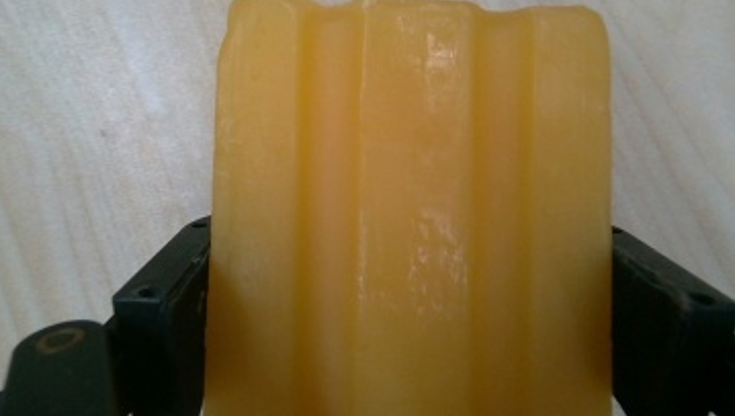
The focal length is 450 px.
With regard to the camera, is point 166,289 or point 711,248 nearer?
point 166,289

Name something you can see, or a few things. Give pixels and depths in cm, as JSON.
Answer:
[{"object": "ridged orange block", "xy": [412, 226], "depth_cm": 7.3}]

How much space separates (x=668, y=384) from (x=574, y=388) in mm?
14

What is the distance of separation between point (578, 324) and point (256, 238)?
5.6 centimetres

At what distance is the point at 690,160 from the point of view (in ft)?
0.369

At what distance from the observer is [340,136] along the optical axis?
0.246 ft

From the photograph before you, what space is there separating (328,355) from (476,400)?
0.025m

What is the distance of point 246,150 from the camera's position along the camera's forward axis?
0.074 m

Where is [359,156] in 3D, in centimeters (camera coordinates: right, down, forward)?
(-0.1, -0.8, 7.4)

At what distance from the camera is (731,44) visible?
114mm

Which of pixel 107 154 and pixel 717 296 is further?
pixel 107 154

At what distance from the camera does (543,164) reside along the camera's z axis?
7.7 centimetres

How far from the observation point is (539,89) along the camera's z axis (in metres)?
0.077

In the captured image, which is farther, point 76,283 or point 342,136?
point 76,283

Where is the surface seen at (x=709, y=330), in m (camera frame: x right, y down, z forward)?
(0.048, 0.017, 0.064)

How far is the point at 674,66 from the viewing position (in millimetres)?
113

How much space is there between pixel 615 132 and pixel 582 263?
0.051 m

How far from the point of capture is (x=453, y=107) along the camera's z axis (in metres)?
0.075
